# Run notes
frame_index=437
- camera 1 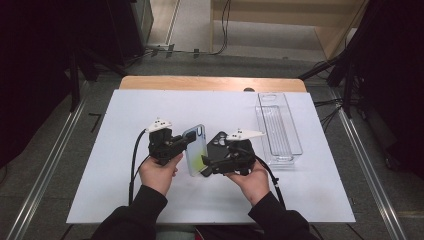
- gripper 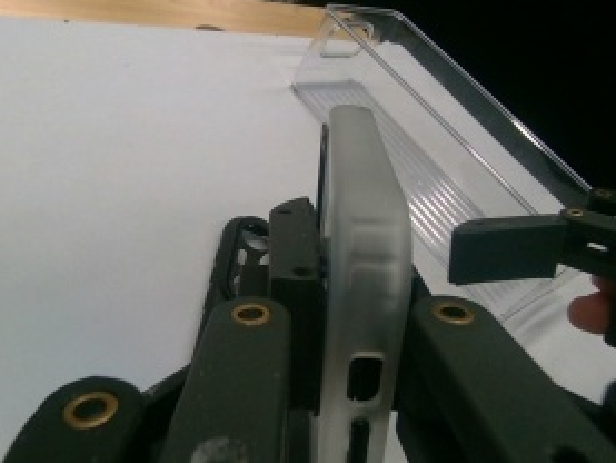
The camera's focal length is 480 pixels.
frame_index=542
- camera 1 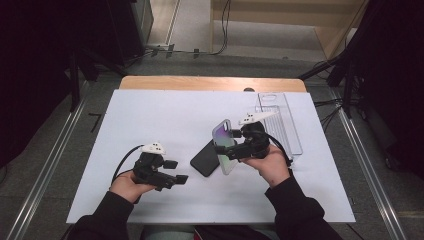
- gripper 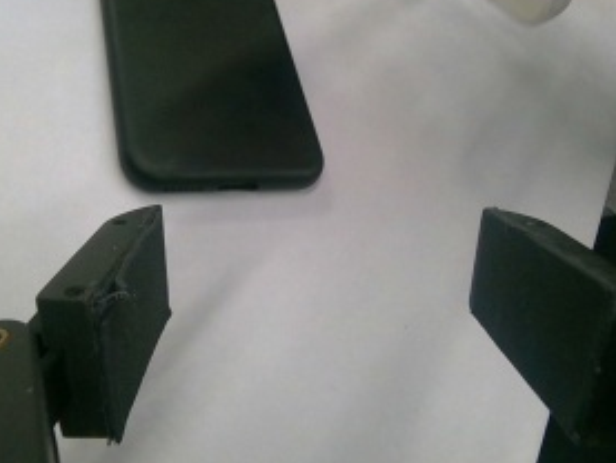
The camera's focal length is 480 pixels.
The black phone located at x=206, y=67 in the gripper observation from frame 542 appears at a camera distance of 186 millimetres.
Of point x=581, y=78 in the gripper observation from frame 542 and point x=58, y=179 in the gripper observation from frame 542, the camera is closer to point x=58, y=179 in the gripper observation from frame 542.
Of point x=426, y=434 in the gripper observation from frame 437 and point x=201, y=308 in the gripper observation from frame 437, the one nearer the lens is point x=426, y=434 in the gripper observation from frame 437.
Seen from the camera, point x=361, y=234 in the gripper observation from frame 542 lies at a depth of 196 millimetres.
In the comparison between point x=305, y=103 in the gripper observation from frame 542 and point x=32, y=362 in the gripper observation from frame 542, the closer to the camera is point x=32, y=362 in the gripper observation from frame 542.
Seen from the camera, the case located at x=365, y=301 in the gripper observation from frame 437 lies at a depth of 77 millimetres.
